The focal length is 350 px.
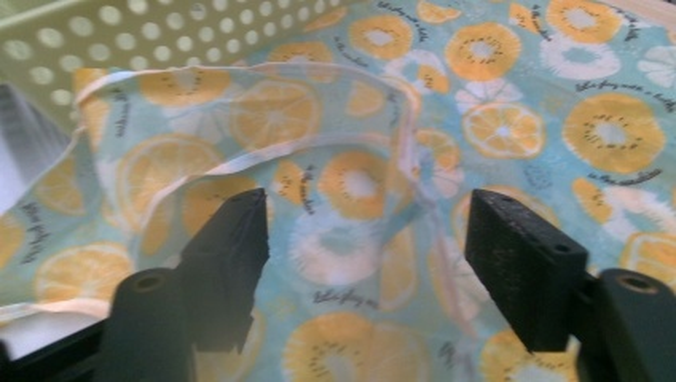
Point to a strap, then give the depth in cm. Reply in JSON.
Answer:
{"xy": [239, 163], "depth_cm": 19.4}

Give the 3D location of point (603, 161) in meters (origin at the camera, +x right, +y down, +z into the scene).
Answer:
(0.152, -0.017, 0.197)

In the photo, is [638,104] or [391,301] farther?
[638,104]

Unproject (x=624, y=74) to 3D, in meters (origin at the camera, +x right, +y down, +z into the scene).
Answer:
(0.177, -0.072, 0.212)

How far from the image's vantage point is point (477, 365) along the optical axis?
5.66 inches

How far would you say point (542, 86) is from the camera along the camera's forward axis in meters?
0.22

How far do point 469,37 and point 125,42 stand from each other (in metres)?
0.22

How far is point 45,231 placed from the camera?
177 mm

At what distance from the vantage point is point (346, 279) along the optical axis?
0.538ft

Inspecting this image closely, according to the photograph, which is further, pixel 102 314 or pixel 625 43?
pixel 625 43

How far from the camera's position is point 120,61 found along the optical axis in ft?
0.65

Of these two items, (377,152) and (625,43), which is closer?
(377,152)

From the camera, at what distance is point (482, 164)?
20.1cm

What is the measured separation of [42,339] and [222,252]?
151 mm

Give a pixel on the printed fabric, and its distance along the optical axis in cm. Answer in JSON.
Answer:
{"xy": [606, 128], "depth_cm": 20.2}

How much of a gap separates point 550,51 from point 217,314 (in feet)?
0.85

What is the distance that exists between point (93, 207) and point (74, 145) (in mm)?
35

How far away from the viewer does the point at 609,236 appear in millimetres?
171

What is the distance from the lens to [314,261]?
169 mm
